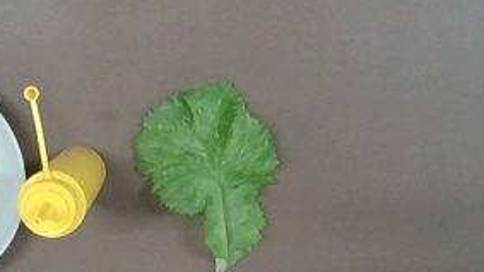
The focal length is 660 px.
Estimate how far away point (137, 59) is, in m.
0.578
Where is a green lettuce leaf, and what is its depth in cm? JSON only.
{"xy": [204, 154], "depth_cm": 57.3}
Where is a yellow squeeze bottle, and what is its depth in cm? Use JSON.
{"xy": [59, 194], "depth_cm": 44.3}
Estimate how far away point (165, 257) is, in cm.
60.5
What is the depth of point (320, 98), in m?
0.583
